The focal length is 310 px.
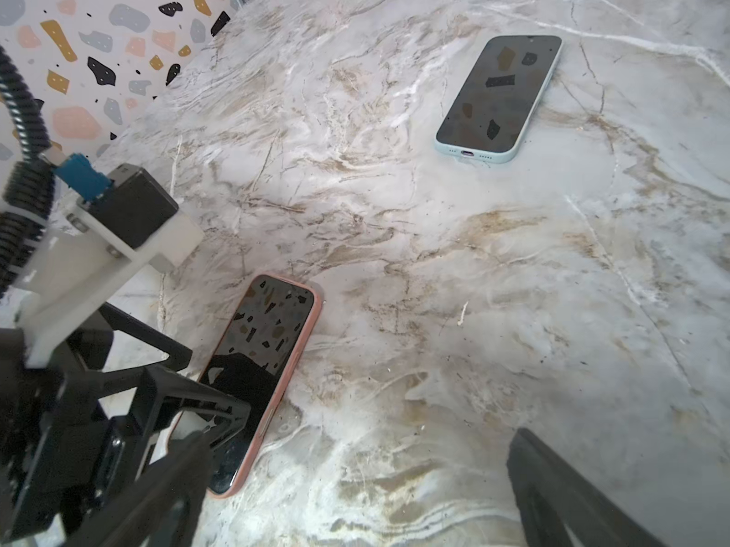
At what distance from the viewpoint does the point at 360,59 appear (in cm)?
39.6

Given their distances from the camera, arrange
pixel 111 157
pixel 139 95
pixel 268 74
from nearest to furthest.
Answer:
pixel 268 74
pixel 111 157
pixel 139 95

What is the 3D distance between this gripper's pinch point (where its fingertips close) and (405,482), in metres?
0.118

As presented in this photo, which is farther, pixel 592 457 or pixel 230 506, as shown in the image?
pixel 230 506

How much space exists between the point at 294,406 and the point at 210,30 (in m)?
0.733

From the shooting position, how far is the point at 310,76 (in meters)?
0.414

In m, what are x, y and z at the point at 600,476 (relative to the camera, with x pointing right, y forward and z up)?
(0.124, 0.164, -0.100)

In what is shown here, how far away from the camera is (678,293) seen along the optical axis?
0.622 ft

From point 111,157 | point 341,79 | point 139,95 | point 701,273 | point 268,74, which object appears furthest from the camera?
point 139,95

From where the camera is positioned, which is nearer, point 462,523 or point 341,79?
point 462,523

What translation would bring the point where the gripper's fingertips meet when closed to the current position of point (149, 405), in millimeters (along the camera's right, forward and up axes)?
(-93, 39, -4)

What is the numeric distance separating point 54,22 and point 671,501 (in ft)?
2.731

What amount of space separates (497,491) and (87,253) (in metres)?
0.243

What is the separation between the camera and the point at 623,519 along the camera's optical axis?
6.3 centimetres

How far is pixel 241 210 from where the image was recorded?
33.7cm

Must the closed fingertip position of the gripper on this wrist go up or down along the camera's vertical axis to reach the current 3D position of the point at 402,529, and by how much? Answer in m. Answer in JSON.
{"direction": "down", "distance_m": 0.088}

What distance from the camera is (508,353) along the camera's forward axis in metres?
0.201

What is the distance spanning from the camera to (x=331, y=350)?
238 millimetres

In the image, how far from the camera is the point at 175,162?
0.419 meters

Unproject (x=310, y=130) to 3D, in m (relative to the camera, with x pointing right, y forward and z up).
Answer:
(-0.066, 0.362, 0.159)

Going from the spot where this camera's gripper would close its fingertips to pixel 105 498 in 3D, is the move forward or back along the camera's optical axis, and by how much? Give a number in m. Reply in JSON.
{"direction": "forward", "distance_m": 0.032}

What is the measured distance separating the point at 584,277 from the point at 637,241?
0.138 feet

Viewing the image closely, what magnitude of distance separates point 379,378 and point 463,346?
0.203 feet

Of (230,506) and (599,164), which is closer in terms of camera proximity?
(230,506)

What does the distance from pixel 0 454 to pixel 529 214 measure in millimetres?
320

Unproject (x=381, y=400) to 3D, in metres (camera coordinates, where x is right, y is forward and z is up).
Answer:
(0.011, 0.211, -0.081)

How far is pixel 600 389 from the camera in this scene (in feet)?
0.591
